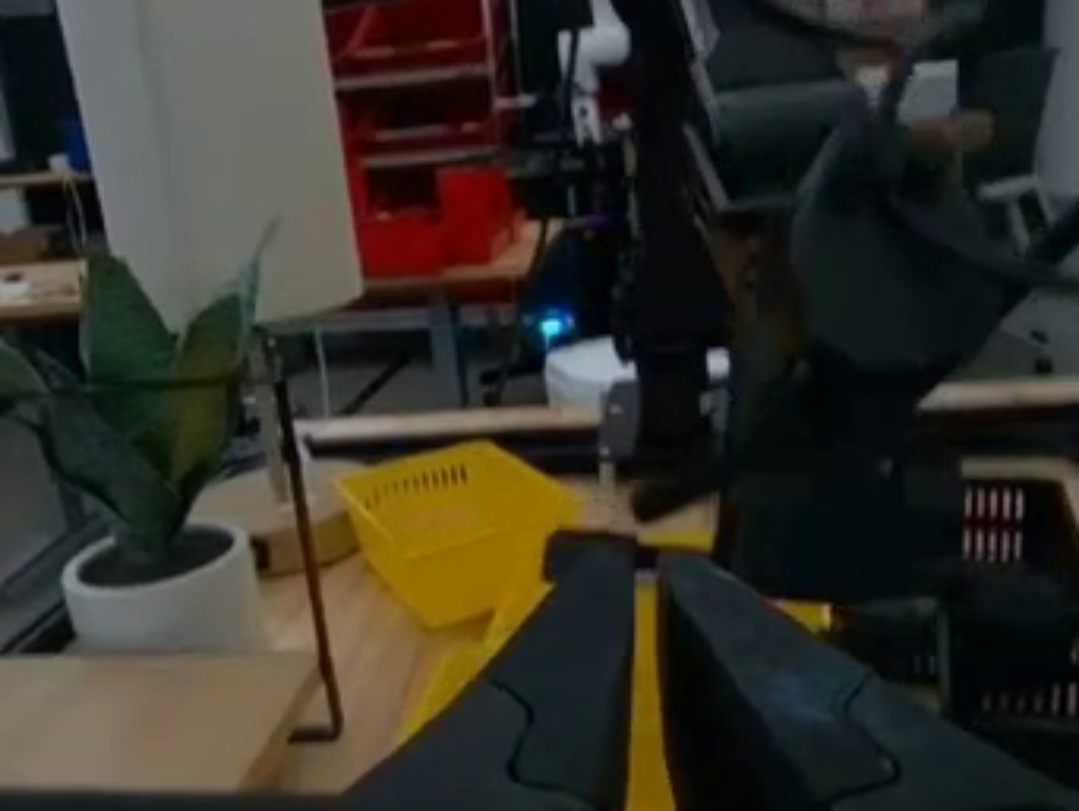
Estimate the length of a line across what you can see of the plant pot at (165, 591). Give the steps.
Real size ≈ 9.3 cm
Edges: (69, 603), (257, 581)
Size in the image = √((257 - 69)² + (603 - 581)²) = 189 px
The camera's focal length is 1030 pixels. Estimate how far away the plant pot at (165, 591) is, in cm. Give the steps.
Depth = focal length × real size / size in the image = 1030 × 9.3 / 189 = 50.7 cm
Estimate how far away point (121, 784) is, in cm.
40.4
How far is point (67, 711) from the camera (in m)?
0.458
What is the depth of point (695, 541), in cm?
68.1
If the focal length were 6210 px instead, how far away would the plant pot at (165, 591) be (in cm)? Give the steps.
Depth = focal length × real size / size in the image = 6210 × 9.3 / 189 = 305.6 cm
